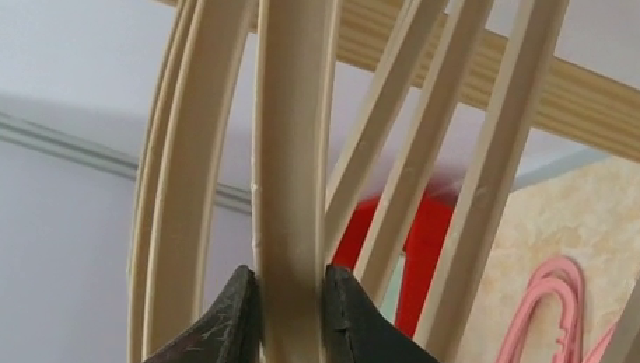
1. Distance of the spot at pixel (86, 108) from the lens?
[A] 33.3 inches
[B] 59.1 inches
[A]
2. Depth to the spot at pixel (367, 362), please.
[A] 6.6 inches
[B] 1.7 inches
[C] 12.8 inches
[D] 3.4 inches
[D]
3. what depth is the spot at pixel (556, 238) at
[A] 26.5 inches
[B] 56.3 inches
[A]
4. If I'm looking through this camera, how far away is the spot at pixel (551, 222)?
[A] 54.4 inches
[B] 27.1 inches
[B]
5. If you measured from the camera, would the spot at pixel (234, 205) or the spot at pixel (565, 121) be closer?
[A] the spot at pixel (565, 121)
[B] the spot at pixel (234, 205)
[A]
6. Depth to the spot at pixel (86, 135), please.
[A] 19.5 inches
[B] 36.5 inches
[B]
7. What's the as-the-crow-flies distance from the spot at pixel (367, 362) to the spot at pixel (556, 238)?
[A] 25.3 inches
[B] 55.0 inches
[A]
